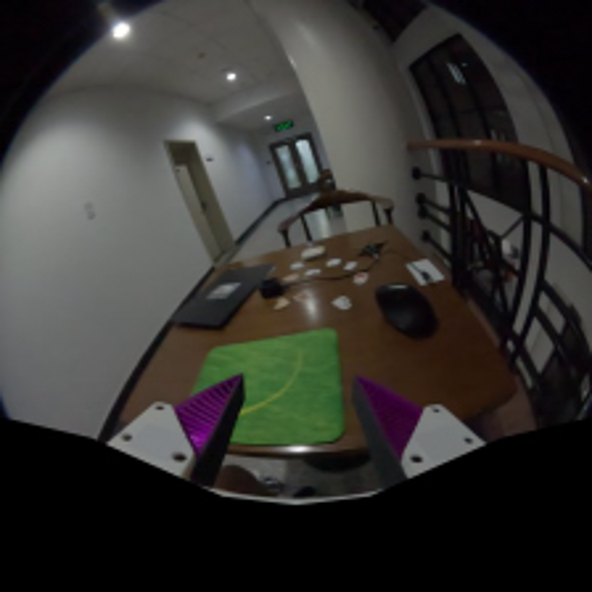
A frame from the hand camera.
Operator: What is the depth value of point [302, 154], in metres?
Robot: 5.83 meters
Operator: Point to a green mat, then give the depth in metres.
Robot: [284, 384], 0.33 meters
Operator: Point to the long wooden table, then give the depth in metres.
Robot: [318, 318], 0.44 meters
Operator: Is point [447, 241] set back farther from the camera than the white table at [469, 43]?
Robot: not in frame
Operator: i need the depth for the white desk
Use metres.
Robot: no white desk in view
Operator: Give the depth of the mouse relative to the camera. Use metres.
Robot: 0.33 meters
